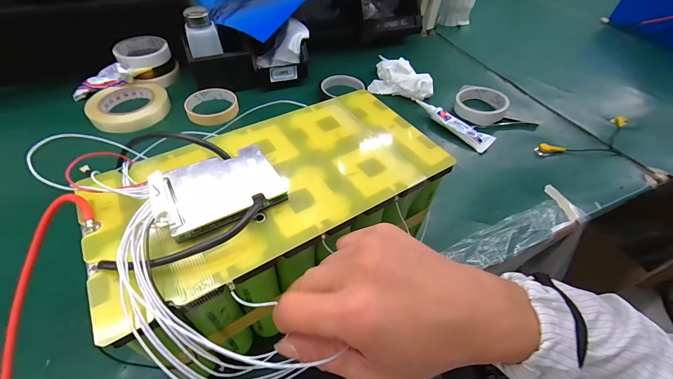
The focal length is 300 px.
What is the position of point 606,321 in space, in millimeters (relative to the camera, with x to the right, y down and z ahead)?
(200, 98, 225)

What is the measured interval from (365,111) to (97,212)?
0.790 ft

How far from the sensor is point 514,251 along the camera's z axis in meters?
0.37

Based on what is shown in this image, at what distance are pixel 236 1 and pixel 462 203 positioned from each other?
1.859ft

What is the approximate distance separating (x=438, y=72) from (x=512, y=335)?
668 millimetres

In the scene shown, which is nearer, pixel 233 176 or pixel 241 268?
pixel 241 268

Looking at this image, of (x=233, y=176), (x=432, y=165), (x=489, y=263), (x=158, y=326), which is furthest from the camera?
(x=489, y=263)

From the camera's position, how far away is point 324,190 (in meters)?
0.24

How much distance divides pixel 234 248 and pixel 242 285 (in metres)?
0.03

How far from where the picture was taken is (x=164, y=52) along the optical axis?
566mm

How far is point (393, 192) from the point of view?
243 mm

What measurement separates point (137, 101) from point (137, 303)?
508 mm

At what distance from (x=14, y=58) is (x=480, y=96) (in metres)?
1.06

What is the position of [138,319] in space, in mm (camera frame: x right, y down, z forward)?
(-108, 71, 167)

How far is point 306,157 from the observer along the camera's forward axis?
26.5 cm

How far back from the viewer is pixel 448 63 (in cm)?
72.0

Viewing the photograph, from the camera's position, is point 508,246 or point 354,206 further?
point 508,246

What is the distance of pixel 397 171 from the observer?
10.03 inches

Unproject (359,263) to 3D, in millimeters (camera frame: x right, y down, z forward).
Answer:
(13, 40, 163)

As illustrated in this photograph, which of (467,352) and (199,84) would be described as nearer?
(467,352)

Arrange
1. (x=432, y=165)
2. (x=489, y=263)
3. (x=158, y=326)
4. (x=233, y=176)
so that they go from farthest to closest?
(x=489, y=263)
(x=432, y=165)
(x=233, y=176)
(x=158, y=326)

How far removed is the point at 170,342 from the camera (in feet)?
0.56

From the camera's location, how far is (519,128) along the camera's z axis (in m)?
0.55
